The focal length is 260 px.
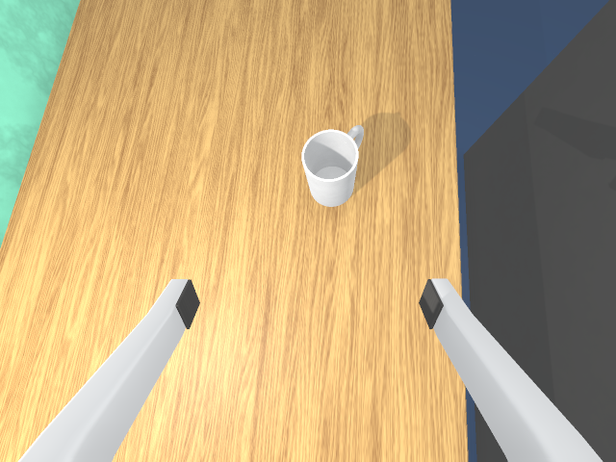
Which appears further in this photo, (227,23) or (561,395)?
(561,395)

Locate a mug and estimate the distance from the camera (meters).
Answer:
(332, 163), 0.383 meters

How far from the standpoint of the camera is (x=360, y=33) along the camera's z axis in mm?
443

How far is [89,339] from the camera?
1.256 feet

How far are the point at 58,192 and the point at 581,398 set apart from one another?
3.489 feet

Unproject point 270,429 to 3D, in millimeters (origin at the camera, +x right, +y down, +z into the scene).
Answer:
(-47, 252, 331)

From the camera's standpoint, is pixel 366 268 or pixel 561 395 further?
pixel 561 395

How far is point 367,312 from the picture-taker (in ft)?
1.14

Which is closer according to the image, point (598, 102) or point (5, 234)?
point (5, 234)

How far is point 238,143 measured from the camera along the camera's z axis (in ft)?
1.39

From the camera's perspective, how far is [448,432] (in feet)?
1.02

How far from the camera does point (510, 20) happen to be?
48.55 inches

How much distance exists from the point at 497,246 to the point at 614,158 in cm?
40.1

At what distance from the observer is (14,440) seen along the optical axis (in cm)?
36.4

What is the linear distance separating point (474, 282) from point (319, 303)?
870 millimetres

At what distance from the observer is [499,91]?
1.16 meters

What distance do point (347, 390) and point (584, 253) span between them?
584 mm

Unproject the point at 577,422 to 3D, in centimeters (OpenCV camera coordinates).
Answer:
(55.3, 39.1, 53.5)
